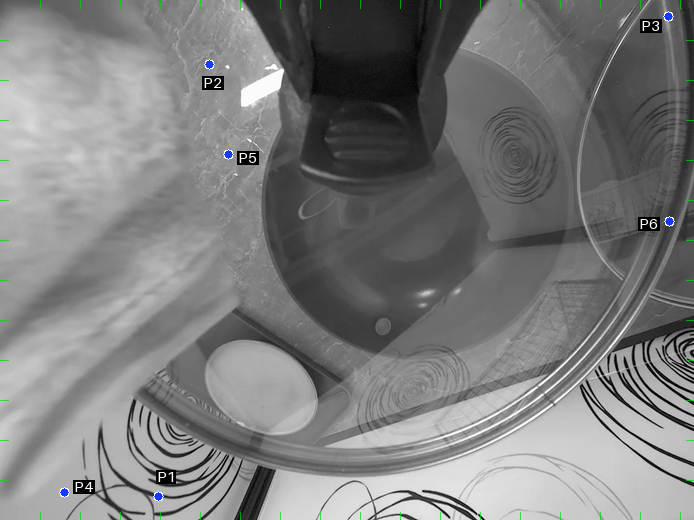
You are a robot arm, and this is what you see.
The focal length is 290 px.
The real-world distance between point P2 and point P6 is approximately 44 cm.
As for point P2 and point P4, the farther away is point P4.
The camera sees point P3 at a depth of 12 cm.
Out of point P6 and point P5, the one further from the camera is point P5.
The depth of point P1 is 49 cm.
